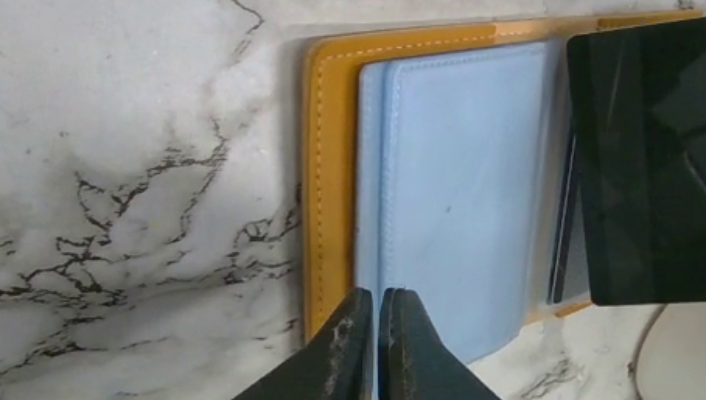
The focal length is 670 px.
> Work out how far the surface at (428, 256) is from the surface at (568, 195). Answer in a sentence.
I get 2.3 inches.
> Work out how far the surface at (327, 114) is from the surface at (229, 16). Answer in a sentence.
I get 1.1 inches.
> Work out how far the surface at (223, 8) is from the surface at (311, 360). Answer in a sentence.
I get 2.9 inches.
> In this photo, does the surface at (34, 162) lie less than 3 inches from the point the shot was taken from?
no
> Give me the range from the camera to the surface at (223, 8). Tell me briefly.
Depth: 5.4 inches.
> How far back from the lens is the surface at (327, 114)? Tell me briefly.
Looks like 5.9 inches.
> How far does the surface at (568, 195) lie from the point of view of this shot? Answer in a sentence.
The camera is 8.2 inches from the surface at (568, 195).
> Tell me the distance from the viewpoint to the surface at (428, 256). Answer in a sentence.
The camera is 7.0 inches from the surface at (428, 256).
